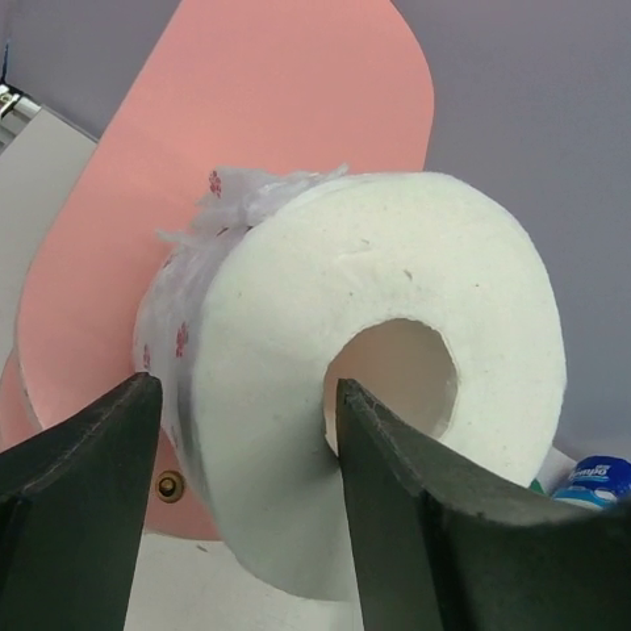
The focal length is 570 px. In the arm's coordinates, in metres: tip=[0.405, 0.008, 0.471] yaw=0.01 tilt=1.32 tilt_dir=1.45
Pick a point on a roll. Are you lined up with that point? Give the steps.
Roll: at (363, 276)
Spot straight below the gripper: (245, 387)
Offset right in the image ~ 0.012 m
Offset up in the image ~ 0.019 m
Image right, in the arm's axes = (cos(yaw), sin(yaw)) = (cos(0.01), sin(0.01)) = (1.000, 0.010)
Image up, in the arm's axes = (-sin(yaw), cos(yaw)) = (-0.010, 1.000)
Move = offset right * image right + offset up * image up = 0.012 * (1.000, 0.010) + 0.019 * (-0.010, 1.000) = (0.012, 0.019) m
New position = tip + move = (0.405, 0.008) + (0.012, 0.019) = (0.417, 0.027) m
Length of the move = sqrt(0.012**2 + 0.019**2) = 0.022 m
Lined up (within 0.02 m)? 0.022 >= 0.02, so no
